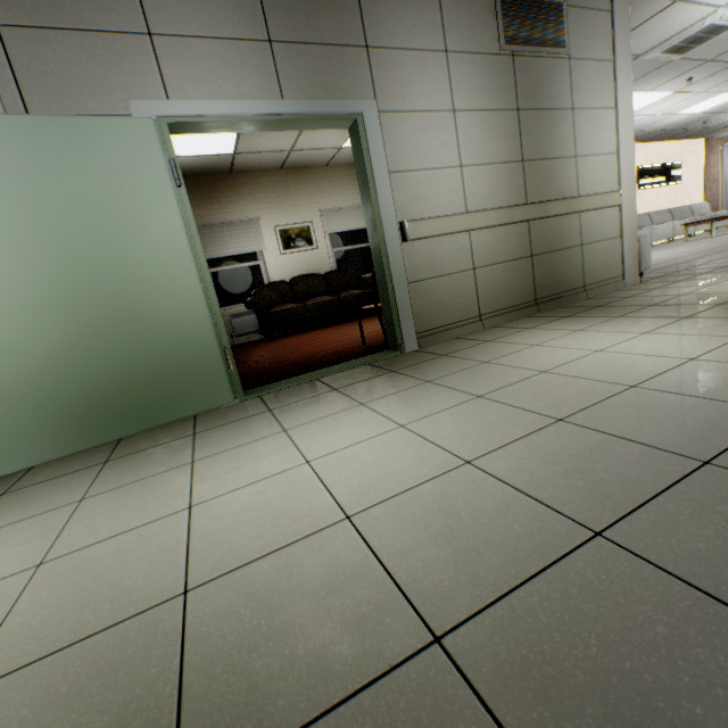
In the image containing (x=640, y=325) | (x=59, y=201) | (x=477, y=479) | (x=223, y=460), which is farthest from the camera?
(x=640, y=325)

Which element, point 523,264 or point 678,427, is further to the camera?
point 523,264

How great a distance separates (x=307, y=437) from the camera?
1.94 metres

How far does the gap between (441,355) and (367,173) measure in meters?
1.71

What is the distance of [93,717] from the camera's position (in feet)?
2.41

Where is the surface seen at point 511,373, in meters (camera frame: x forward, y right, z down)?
(2.29, 0.93, 0.06)

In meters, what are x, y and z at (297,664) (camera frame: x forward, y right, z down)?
(0.76, -0.14, 0.62)

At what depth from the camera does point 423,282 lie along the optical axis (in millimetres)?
3521

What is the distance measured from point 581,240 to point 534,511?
14.2 feet

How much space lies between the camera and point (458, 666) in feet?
2.27

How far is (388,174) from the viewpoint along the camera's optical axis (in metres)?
3.22

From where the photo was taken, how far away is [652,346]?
2256mm

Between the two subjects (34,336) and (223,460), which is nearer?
(223,460)

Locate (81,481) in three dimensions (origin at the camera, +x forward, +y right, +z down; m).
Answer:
(1.97, -1.53, 0.64)

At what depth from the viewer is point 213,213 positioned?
7164mm

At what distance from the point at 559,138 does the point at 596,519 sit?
4.44 metres

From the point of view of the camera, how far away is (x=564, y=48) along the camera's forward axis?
384 cm

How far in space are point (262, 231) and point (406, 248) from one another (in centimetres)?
515

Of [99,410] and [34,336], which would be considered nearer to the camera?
[34,336]

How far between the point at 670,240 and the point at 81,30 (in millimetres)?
16689

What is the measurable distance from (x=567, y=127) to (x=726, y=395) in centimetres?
380

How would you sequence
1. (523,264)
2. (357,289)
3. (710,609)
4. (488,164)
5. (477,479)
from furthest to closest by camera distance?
(357,289) → (523,264) → (488,164) → (477,479) → (710,609)

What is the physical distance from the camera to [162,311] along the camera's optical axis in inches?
100
